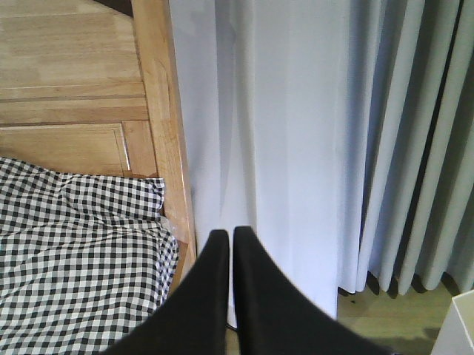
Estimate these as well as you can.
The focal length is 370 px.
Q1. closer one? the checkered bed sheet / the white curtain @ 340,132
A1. checkered bed sheet

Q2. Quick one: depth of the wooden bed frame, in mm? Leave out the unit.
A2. 800

